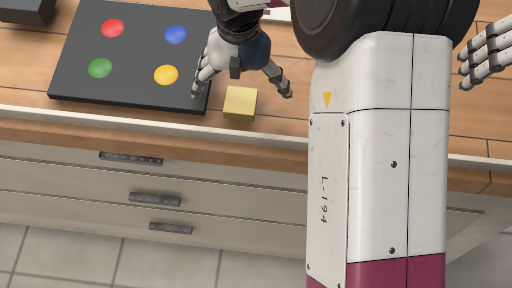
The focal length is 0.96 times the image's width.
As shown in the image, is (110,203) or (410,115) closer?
(410,115)

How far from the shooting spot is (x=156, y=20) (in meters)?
0.927

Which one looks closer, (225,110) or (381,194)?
(381,194)

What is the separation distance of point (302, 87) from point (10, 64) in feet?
1.788

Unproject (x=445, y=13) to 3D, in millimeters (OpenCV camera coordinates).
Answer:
(114, -79, 296)

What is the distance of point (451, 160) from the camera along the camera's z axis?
80.7 cm

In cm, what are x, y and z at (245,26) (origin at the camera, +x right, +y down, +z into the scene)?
(-1.5, -16.3, 68.1)

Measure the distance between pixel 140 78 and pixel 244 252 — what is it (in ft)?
2.950

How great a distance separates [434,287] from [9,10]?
0.875 metres

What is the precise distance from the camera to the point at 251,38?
0.669 metres

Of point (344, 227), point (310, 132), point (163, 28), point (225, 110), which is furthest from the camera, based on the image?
point (163, 28)

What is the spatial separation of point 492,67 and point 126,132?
1.899ft

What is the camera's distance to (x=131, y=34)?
0.913 metres

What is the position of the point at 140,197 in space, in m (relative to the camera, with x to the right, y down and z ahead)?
(-0.267, 0.124, 1.135)

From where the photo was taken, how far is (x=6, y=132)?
878mm

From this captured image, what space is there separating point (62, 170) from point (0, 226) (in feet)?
2.457

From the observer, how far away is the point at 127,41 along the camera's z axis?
35.67 inches

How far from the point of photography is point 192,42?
90.5cm

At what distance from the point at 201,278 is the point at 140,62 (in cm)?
90.5

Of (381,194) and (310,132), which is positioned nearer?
(381,194)

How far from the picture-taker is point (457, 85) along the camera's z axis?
35.34 inches

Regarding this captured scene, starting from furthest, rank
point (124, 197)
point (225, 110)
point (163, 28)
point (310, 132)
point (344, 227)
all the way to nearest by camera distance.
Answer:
point (124, 197), point (163, 28), point (225, 110), point (310, 132), point (344, 227)

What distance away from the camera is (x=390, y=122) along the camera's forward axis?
292 mm
